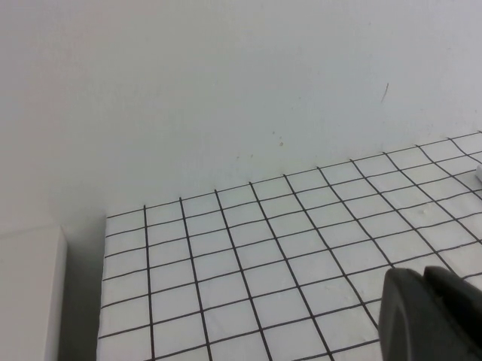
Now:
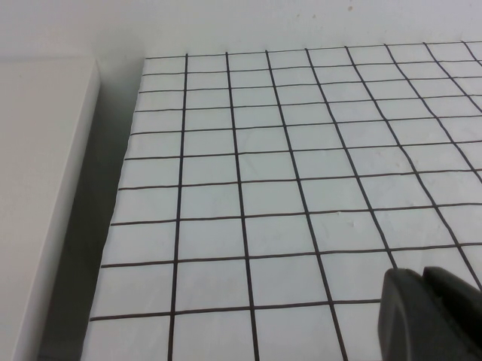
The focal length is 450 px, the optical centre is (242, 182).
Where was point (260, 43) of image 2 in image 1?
[209, 185]
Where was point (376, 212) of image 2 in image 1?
[333, 354]
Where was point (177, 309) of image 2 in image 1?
out of view
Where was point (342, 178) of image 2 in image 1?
[299, 321]
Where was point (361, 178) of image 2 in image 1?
[316, 318]
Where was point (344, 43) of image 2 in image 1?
[283, 172]
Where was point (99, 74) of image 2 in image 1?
[65, 237]
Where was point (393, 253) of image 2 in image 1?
out of view
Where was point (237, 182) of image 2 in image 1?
[205, 341]
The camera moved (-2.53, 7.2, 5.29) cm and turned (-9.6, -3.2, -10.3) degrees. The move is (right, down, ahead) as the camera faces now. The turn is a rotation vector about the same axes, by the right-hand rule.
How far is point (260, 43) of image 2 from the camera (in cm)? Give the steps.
Match in image 1: (209, 185)
Lens distortion: small
With the camera's turn undone = (209, 185) rotated by (9.6, 3.2, 10.3) degrees = (241, 106)
Disparity in y = 106 - 43 = 63 px
Pixels from centre = 106 - 182 = -76 px
Depth = (focal length * move down - pixels from centre * move ahead) / disparity = (450 * 7.2 - (-76) * 5.29) / 63 = (3240 - (-402.04)) / 63 = 3642.04 / 63 = 57.8 cm
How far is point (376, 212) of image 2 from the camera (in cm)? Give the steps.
Match in image 1: (333, 354)
Lens distortion: small
With the camera's turn undone = (333, 354) rotated by (9.6, 3.2, 10.3) degrees = (330, 289)
Disparity in y = 289 - 212 = 77 px
Pixels from centre = 289 - 182 = 107 px
Depth = (focal length * move down - pixels from centre * move ahead) / disparity = (450 * 7.2 - 107 * 5.29) / 77 = (3240 - 566.03) / 77 = 2673.97 / 77 = 34.7 cm
